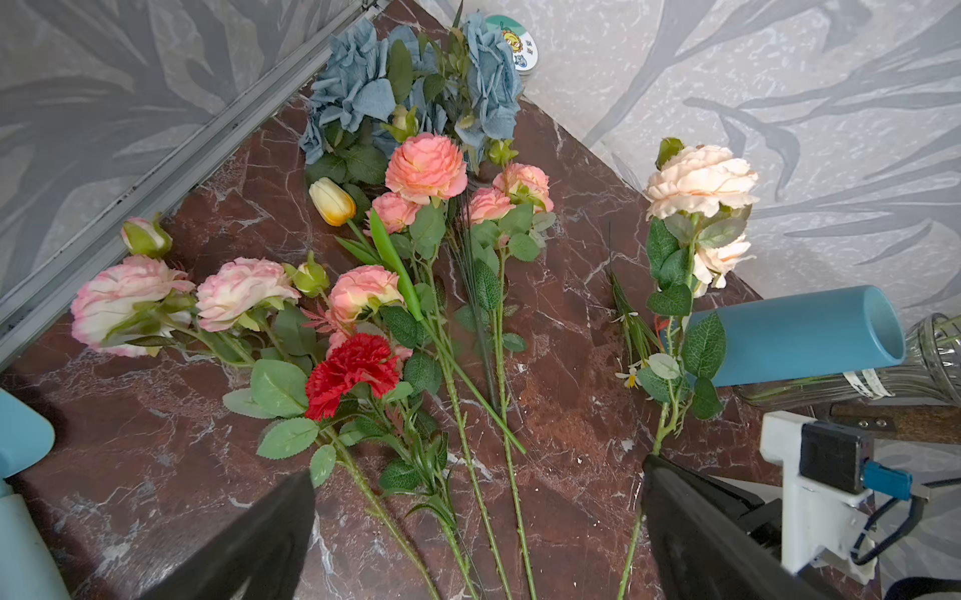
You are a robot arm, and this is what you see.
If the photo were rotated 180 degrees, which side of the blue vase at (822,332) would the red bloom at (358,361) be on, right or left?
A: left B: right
B
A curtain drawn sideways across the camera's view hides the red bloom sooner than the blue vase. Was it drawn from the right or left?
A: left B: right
A
